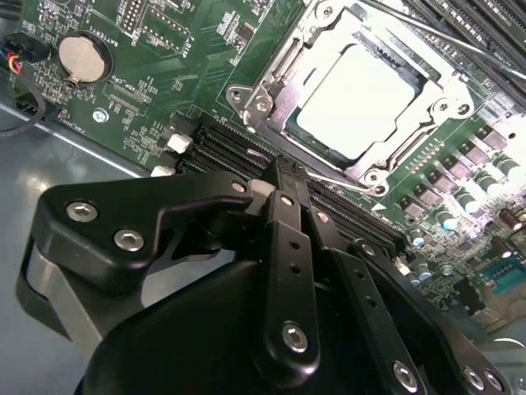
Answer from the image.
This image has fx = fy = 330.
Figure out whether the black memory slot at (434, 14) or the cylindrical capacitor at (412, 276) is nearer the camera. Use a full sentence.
Weighing the cylindrical capacitor at (412, 276) against the black memory slot at (434, 14) for camera distance, the nearer is the black memory slot.
